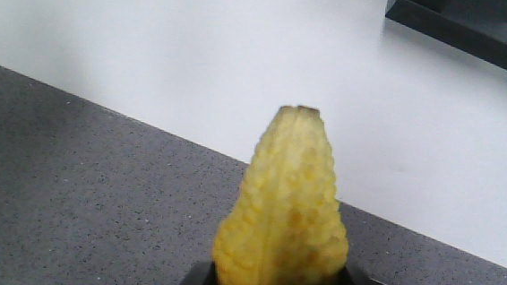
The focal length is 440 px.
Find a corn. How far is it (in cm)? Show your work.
Pixel: (281, 244)
Edge pixels: (214, 258), (344, 263)
Span in pixels = sqrt((344 - 214)^2 + (263 - 258)^2) = 130 px
Actual span ≈ 3.2 cm
Depth = focal length * actual span / span in pixels = 440 * 3.2 / 130 = 10.8 cm
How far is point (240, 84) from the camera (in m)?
0.50
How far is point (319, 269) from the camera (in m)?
0.10
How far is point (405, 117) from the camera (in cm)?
48.1
